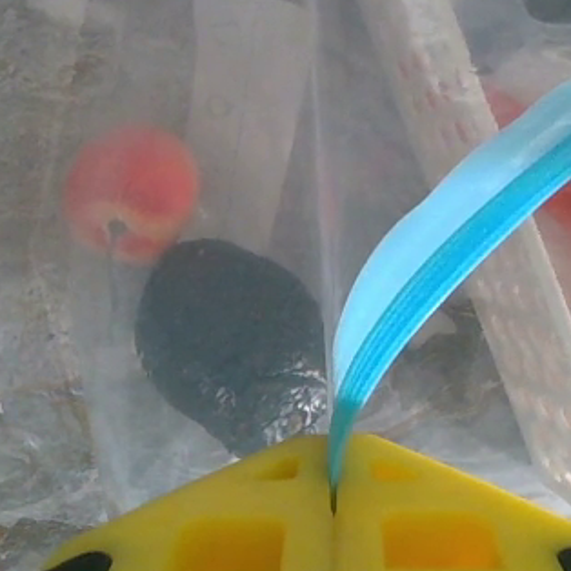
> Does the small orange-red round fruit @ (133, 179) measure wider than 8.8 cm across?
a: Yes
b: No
b
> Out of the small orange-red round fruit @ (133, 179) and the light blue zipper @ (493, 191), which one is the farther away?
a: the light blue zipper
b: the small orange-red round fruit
b
